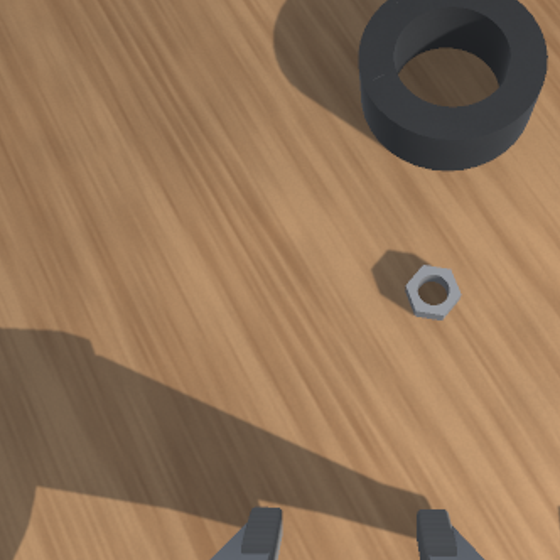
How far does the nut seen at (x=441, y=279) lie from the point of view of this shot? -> 6.8 inches.
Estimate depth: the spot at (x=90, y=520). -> 6.9 inches.
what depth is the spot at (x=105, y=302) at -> 7.5 inches.
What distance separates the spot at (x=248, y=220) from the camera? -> 7.5 inches.
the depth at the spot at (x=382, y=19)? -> 7.1 inches.
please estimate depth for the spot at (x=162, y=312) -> 7.3 inches.
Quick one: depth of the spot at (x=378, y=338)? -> 6.9 inches.
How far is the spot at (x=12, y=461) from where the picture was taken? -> 7.2 inches.
